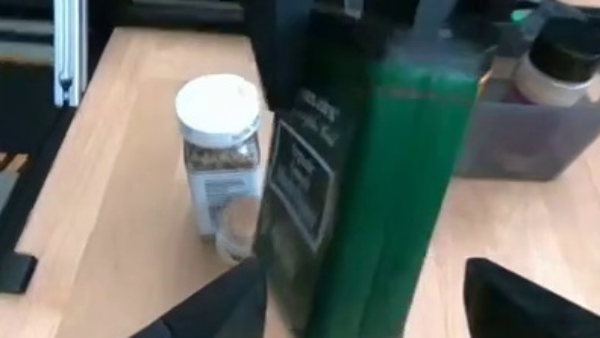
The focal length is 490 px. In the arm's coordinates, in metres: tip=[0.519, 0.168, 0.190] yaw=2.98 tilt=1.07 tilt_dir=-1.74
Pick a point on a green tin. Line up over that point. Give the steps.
Green tin: at (362, 190)
Going straight down, the gripper lands at: (367, 278)
Offset right in the image ~ -0.002 m
Offset up in the image ~ 0.010 m
Image right, in the arm's axes = (cos(yaw), sin(yaw)) = (cos(2.98), sin(2.98)) = (-0.987, 0.161)
Image up, in the arm's axes = (-sin(yaw), cos(yaw)) = (-0.161, -0.987)
Move = offset right * image right + offset up * image up = -0.002 * (-0.987, 0.161) + 0.010 * (-0.161, -0.987) = (0.000, -0.010) m
Goal = tip + move = (0.519, 0.168) + (0.000, -0.010) = (0.519, 0.158) m
Length of the move = sqrt(0.000**2 + (-0.010)**2) = 0.010 m
Already lined up (within 0.02 m)? 0.010 < 0.02, so yes
